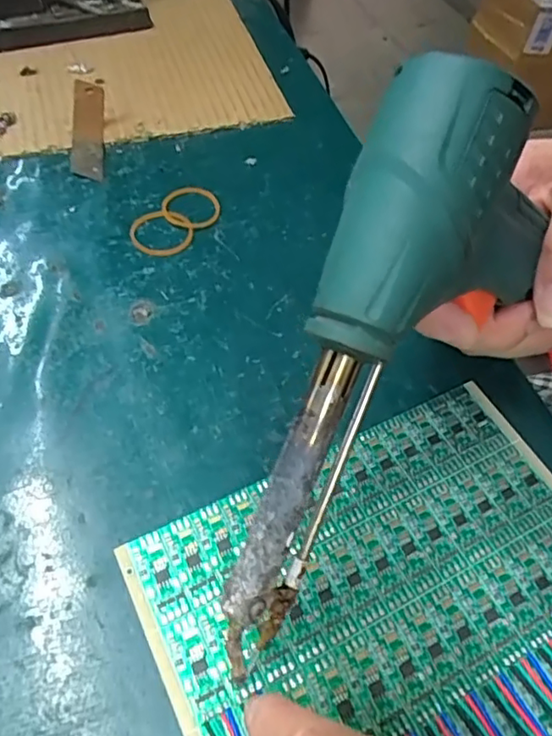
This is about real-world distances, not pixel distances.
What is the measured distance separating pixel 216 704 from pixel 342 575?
59 millimetres

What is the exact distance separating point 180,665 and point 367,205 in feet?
0.514

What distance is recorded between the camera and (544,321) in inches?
8.46

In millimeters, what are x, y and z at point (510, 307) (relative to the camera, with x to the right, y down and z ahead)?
(87, -23, 222)

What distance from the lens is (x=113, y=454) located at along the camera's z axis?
0.243m

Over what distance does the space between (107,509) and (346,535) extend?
0.091 m

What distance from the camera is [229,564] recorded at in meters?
0.217

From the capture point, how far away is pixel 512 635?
0.681 feet

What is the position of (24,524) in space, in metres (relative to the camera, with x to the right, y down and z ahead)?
(-0.093, 0.058, 0.223)

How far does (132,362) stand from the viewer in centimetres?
26.7

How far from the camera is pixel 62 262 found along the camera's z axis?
0.299 metres

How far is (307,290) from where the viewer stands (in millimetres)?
298

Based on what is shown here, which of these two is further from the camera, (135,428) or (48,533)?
(135,428)

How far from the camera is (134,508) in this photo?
229 mm

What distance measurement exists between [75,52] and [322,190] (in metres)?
0.204

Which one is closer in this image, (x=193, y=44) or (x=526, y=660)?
(x=526, y=660)

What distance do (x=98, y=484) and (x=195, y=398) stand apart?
0.053m

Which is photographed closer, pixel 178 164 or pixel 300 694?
pixel 300 694

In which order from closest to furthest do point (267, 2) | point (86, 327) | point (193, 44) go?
point (86, 327) < point (193, 44) < point (267, 2)

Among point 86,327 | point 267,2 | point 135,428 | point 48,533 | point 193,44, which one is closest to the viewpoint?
point 48,533

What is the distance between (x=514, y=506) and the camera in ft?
0.771

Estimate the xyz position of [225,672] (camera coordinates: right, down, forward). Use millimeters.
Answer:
(-16, 99, 197)

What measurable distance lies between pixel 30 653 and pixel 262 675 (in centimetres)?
7.6
